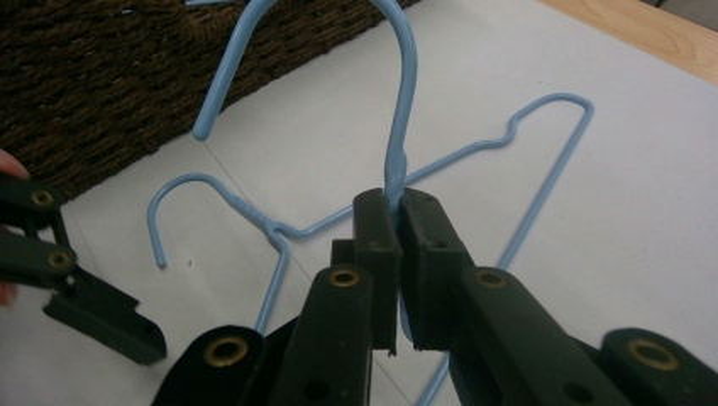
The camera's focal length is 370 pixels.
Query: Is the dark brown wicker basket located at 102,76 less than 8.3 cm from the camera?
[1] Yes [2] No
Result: 2
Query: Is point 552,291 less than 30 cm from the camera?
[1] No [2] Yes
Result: 2
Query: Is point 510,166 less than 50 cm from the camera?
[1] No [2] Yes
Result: 2
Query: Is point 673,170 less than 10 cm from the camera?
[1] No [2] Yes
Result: 1
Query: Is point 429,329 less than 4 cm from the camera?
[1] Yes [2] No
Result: 2
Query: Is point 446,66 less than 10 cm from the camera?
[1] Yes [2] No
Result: 2
